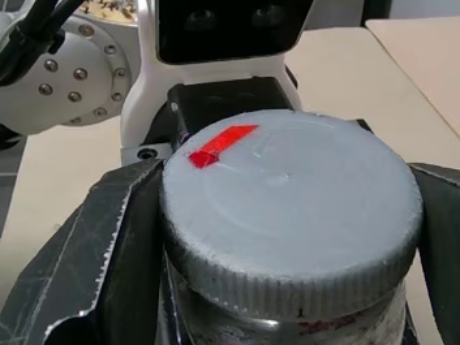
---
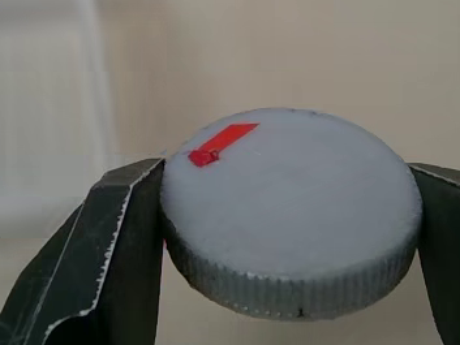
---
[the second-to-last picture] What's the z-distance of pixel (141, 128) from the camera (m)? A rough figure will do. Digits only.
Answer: 0.17
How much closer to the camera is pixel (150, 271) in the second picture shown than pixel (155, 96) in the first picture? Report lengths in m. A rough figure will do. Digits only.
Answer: 0.08
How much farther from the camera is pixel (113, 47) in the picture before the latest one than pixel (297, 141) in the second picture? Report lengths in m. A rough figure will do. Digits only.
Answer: 0.12
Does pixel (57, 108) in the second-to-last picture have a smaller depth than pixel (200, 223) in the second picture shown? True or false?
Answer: False
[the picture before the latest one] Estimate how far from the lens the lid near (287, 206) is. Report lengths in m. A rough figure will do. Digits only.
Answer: 0.09
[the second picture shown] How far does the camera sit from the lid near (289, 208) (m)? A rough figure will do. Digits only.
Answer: 0.09
